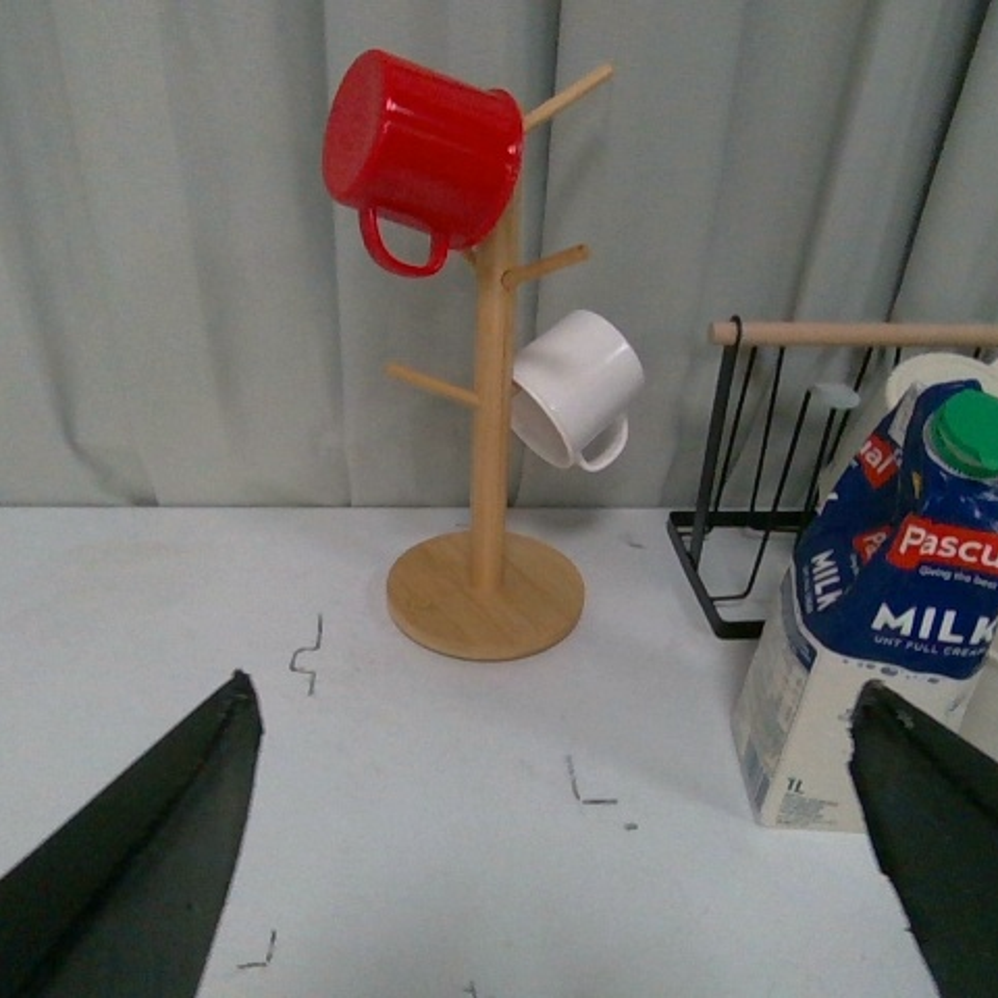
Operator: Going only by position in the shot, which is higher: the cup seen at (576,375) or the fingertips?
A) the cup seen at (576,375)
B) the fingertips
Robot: A
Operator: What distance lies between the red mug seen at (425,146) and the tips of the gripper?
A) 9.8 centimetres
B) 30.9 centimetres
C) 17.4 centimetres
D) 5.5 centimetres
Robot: B
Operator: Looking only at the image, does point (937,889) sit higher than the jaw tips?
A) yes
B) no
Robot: B
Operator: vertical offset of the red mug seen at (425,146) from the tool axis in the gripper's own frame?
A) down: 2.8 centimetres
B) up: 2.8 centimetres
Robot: B
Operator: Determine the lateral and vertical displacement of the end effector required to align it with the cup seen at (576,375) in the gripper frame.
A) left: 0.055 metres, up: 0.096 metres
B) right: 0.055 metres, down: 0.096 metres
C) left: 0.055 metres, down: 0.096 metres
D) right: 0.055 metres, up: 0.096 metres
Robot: B
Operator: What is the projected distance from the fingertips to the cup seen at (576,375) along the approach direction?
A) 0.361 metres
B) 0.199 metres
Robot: A
